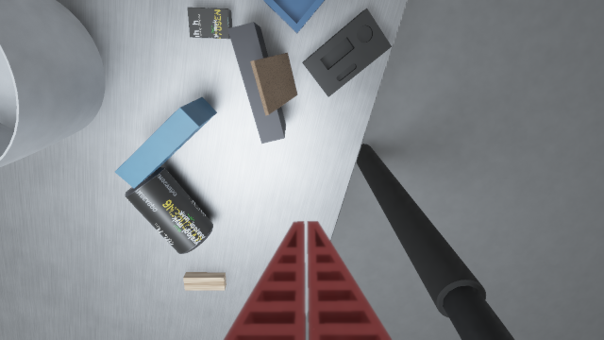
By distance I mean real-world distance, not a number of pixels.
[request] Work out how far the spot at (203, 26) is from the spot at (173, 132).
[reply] 5.5 in.
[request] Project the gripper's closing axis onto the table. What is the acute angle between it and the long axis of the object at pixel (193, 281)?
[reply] 3 degrees.
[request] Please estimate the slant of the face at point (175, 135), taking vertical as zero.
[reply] 90 degrees.
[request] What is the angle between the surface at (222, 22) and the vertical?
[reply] 90 degrees.
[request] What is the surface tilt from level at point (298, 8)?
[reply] 0 degrees.
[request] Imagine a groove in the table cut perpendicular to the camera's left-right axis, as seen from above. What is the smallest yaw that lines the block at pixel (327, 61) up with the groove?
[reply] 54 degrees.
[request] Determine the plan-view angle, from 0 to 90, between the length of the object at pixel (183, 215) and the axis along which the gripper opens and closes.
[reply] 58 degrees.
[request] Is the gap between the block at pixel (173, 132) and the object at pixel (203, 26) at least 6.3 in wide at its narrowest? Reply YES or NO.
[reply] NO.
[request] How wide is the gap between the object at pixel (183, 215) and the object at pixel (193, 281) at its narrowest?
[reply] 2.9 in.
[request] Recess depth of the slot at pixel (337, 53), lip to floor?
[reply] 0.5 in.
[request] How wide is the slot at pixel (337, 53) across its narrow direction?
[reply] 0.7 in.
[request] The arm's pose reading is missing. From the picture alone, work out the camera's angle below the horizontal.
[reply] 69 degrees.
